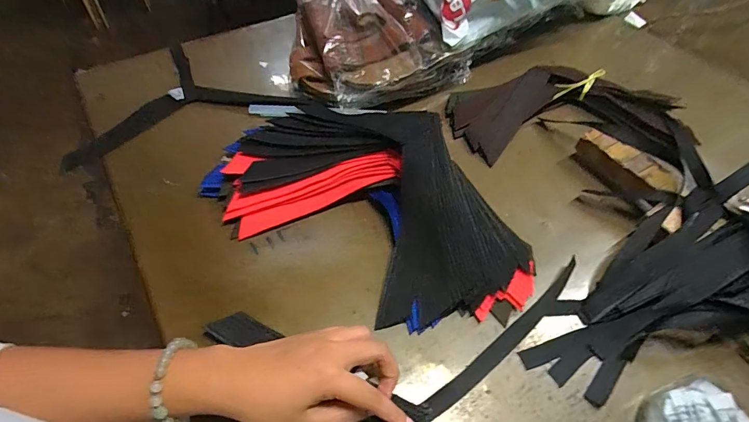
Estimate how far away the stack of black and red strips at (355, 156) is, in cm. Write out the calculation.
Edge pixels: (222, 219), (501, 219)
True span ≈ 28.4 cm
Span in the image = 501 − 222 = 279 px
Focal length ≈ 410 px
Distance from the camera = focal length × true span / span in the image = 410 × 28.4 / 279 = 41.7 cm
